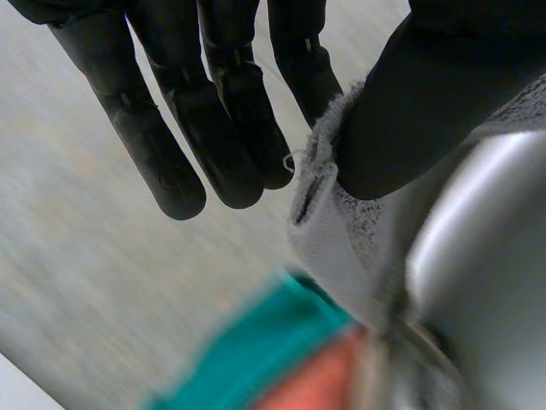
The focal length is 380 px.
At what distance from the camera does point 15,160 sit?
1.782 ft

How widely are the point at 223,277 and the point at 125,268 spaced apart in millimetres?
143

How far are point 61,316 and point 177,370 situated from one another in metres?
0.18

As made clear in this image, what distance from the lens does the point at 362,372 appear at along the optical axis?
0.28 metres

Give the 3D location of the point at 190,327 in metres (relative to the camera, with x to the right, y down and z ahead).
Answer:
(-0.122, 0.183, 0.560)

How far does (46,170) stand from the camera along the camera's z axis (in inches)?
21.53

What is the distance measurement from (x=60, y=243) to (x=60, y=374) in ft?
0.62

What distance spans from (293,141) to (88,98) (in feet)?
1.01

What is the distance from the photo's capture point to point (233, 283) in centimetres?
56.9

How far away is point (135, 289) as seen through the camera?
1.818ft

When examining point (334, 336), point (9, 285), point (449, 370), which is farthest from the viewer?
point (9, 285)

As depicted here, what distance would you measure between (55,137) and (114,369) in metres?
0.35

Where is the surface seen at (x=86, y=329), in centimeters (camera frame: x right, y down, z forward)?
(-27.0, 18.0, 54.6)

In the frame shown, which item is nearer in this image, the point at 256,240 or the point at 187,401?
the point at 187,401

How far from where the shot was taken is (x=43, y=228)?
1.785 feet

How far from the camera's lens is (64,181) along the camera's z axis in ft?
1.80

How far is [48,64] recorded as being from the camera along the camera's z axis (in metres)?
0.55

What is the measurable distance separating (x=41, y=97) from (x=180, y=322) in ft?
1.25

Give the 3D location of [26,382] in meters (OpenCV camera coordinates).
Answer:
(-0.335, 0.241, 0.512)

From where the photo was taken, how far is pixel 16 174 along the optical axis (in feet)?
1.78

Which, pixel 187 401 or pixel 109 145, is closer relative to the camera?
pixel 187 401

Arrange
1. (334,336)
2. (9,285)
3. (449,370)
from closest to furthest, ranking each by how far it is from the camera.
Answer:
1. (449,370)
2. (334,336)
3. (9,285)
